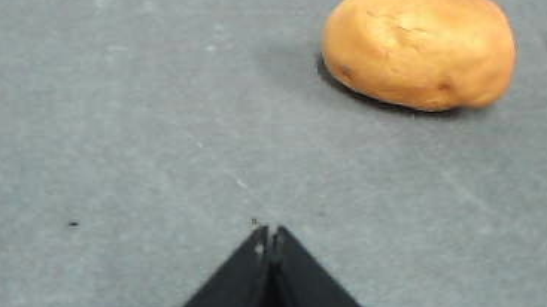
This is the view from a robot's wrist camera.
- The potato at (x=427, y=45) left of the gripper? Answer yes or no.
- no
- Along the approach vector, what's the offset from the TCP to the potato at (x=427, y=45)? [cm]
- 18.3 centimeters
